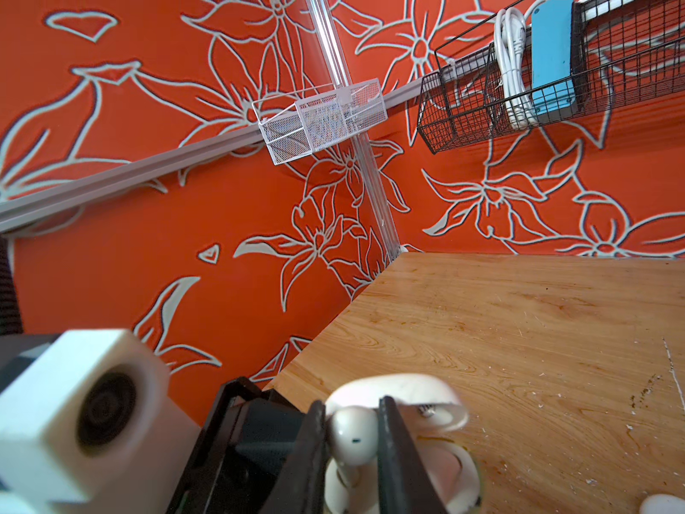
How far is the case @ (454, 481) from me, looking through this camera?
Roughly 0.088 metres from the viewpoint.
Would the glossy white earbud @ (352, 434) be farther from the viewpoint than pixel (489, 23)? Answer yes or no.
No
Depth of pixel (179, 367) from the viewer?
Estimated at 0.536 metres.
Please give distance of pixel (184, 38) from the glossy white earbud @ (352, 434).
The distance is about 0.673 metres.
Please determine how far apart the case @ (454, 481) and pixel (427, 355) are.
Around 0.427 metres.
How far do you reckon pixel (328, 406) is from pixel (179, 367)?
About 0.540 metres apart.
